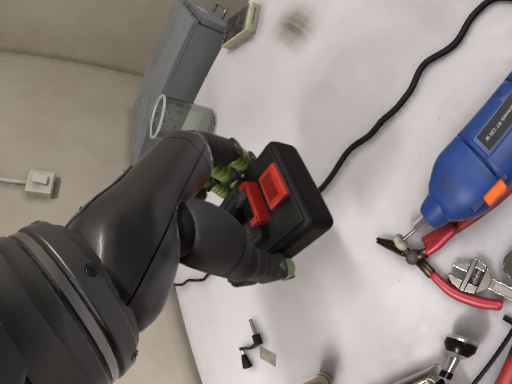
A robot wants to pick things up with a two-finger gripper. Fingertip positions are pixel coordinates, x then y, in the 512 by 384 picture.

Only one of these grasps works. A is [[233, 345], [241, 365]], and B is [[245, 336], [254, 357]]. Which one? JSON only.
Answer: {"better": "B", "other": "misses"}

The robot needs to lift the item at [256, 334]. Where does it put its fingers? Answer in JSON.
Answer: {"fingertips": [[247, 314], [255, 371]]}

